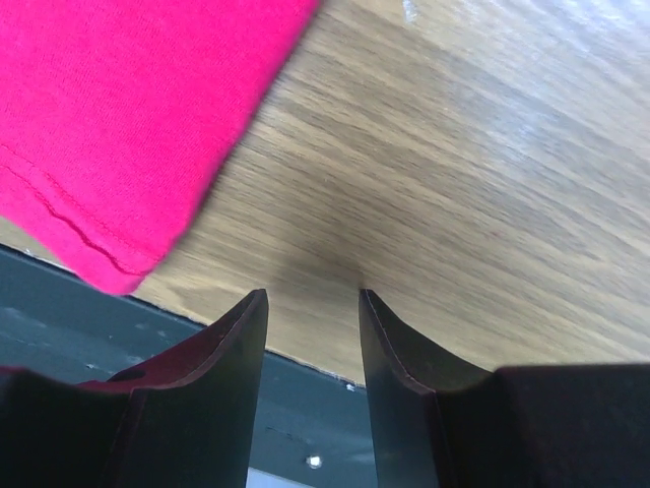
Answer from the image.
<question>Find the depth of the surface at (x=27, y=142). I need it in cm. Format: JSON</question>
<answer>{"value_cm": 12.6}</answer>
<question>Range to the surface at (x=149, y=227) (cm)? Format: JSON</question>
<answer>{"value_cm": 13.9}</answer>
<question>Can you tell how far the surface at (x=611, y=275) is from the camera (cm)? Format: JSON</question>
<answer>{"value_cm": 13.4}</answer>
<question>the camera and the surface at (x=550, y=216) more than 7.3 centimetres apart? Format: JSON</question>
<answer>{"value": true}</answer>
<question>Distance of the surface at (x=179, y=334) from the lens (cm)? Format: JSON</question>
<answer>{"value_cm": 18.7}</answer>
<question>How far away from the viewer does the surface at (x=52, y=433) sit (cm)? Format: JSON</question>
<answer>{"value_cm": 4.0}</answer>
